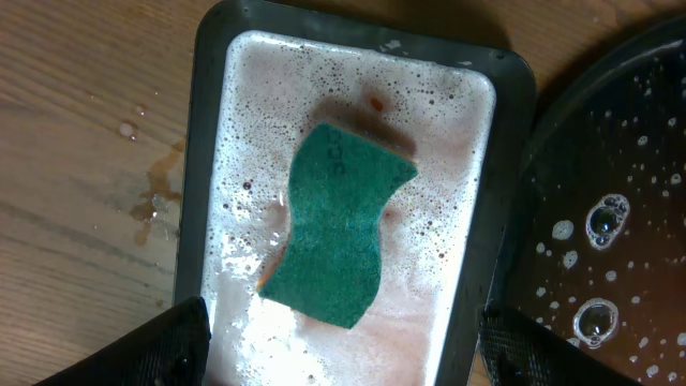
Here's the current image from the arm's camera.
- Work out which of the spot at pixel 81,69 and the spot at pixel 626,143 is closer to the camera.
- the spot at pixel 81,69
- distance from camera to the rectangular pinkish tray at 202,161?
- around 21 cm
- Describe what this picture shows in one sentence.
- A wavy-edged dark green pad lies on a wet, foamy surface with a dark rim, on a wooden table beside a dark round container of bubbly liquid.
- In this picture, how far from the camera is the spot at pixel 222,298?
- around 23 cm
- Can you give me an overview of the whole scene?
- A rectangular object with a dark rim and a wet, soapy, pinkish-white surface sits on a wood-grain table, with a dark green pad lying on it. To the right is part of a dark, rounded container holding brownish liquid with bubbles, and there are some wet spots on the table to the left. Dark gripper fingers show at the bottom of the view.
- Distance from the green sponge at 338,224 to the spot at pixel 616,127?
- around 20 cm
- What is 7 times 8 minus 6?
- 50
